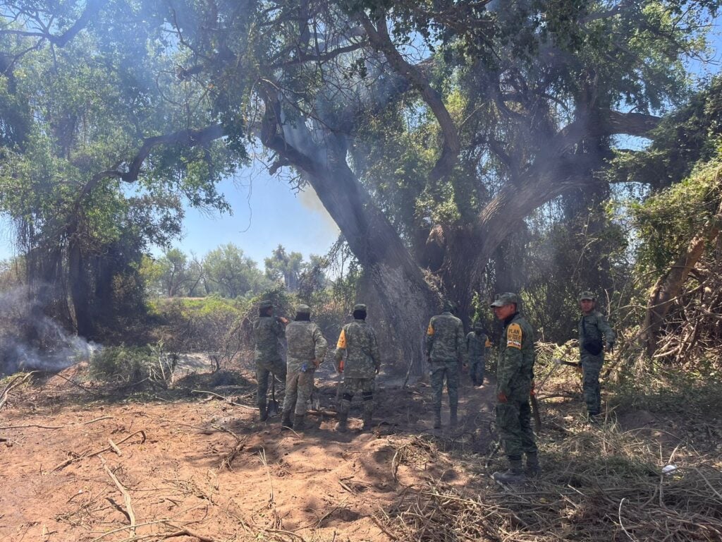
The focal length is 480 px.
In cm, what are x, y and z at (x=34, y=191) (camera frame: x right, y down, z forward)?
(-782, -190, 1154)

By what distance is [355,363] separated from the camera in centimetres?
700

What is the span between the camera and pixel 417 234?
13.3 meters

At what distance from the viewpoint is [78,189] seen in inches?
474

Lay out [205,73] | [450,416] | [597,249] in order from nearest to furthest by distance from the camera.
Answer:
[450,416] < [205,73] < [597,249]

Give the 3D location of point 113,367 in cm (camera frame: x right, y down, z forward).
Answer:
(-552, 215, 1076)

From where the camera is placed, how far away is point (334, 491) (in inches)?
179

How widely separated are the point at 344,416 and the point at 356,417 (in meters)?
0.92

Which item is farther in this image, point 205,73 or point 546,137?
point 546,137

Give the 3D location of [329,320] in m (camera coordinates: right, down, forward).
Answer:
(-1.02, 1.59, 15.60)

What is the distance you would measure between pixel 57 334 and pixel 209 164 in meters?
7.57

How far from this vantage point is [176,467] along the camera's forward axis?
538 centimetres

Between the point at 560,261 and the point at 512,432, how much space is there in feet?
29.7

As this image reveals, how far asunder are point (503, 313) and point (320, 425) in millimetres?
3564

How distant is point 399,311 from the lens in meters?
11.3

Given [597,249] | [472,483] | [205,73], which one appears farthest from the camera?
[597,249]

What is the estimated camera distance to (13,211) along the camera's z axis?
12023 mm

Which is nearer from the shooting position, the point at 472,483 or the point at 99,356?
the point at 472,483

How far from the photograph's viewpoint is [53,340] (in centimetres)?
1479

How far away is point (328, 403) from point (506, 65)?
892cm

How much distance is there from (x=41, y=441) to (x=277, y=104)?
7106 millimetres

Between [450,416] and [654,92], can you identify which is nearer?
[450,416]

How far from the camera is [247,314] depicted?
13.5 metres
